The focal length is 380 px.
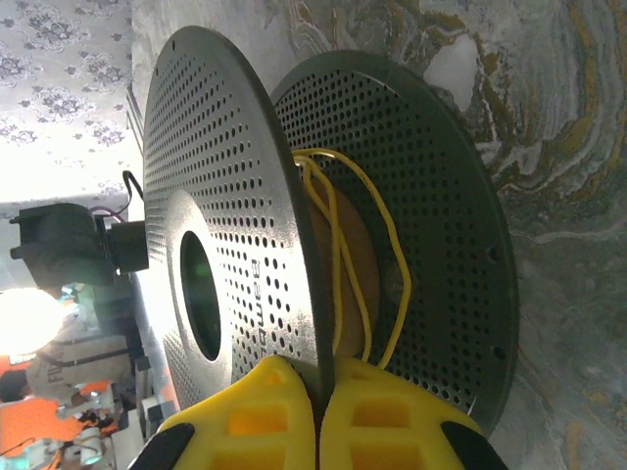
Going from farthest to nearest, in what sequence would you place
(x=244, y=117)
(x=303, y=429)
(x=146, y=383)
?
1. (x=146, y=383)
2. (x=244, y=117)
3. (x=303, y=429)

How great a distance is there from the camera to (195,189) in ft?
0.442

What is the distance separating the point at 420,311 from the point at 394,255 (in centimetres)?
2.3

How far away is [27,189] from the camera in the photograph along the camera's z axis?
0.678 meters

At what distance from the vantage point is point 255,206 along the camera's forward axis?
0.095 meters

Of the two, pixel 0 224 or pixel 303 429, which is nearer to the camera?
pixel 303 429

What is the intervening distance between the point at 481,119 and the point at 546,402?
83 millimetres

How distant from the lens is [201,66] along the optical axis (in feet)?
0.371

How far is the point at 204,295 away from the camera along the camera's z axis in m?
0.173

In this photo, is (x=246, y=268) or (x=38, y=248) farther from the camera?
(x=38, y=248)

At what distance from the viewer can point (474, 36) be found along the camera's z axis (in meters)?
0.110

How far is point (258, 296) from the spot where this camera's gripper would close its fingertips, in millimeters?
26

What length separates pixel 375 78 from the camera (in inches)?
5.55

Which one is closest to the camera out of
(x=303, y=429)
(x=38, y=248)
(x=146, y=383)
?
(x=303, y=429)

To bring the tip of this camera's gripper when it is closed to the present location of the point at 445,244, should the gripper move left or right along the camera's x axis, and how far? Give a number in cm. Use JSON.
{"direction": "right", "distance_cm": 4.1}

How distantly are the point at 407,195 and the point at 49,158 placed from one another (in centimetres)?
72.8

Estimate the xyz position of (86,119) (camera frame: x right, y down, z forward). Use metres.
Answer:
(-0.386, -0.196, 0.641)

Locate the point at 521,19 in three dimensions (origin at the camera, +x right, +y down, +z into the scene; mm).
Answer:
(54, -56, 98)

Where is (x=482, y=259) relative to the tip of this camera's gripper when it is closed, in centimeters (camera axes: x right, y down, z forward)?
(4.9, -2.8, 2.0)

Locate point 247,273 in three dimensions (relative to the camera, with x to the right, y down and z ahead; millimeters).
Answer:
(-18, 10, 105)

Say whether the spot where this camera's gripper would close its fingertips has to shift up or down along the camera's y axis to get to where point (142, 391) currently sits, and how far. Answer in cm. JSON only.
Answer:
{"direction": "down", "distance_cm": 31.7}

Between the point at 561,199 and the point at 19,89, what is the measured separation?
71.9cm

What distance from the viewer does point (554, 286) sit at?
0.100 metres

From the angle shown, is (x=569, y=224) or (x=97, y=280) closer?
(x=569, y=224)

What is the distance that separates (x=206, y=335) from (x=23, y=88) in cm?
61.6

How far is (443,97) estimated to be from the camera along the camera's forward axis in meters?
0.122

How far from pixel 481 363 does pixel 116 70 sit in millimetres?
685
